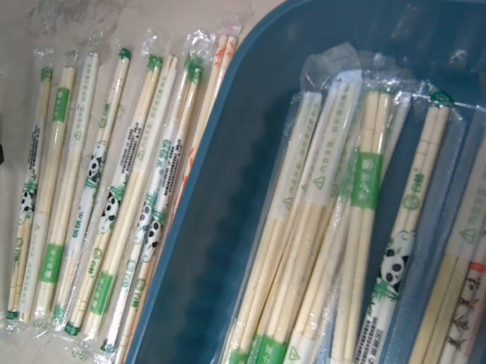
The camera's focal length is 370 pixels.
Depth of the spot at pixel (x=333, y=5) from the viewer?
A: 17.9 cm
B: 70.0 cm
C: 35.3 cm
A: 17.9 cm
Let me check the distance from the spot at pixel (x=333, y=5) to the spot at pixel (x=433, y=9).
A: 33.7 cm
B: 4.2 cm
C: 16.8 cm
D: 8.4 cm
B: 4.2 cm
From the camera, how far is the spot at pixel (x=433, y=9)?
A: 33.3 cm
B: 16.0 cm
B: 16.0 cm
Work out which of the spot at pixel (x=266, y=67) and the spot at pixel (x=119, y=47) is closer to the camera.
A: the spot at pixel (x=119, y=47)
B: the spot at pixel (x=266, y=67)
B: the spot at pixel (x=266, y=67)
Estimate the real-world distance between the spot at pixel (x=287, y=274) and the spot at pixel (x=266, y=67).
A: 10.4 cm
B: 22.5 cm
A: 10.4 cm
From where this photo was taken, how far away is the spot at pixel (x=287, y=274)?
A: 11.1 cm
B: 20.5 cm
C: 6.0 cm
B: 20.5 cm
